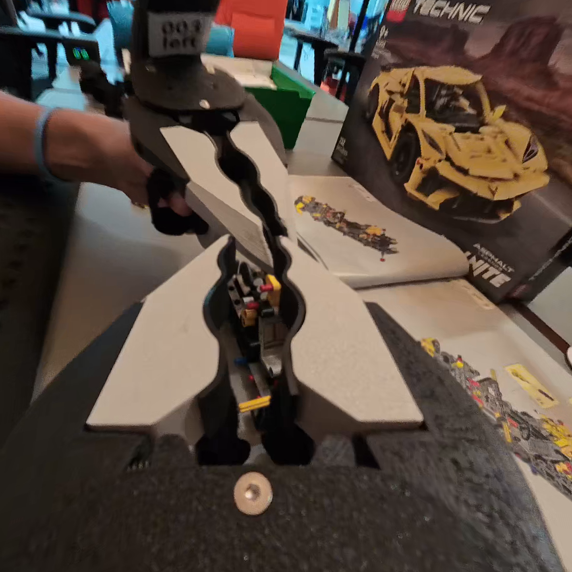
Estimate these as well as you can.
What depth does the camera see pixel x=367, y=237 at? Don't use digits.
Four hundred six millimetres
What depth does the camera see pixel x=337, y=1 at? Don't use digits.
Three thousand seven hundred eighty-two millimetres
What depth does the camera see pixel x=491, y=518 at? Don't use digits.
Fifty-five millimetres
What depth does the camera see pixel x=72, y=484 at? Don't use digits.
Fifty-three millimetres
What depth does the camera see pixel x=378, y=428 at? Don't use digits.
Sixty-six millimetres
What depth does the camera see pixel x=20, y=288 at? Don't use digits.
Two hundred twenty millimetres
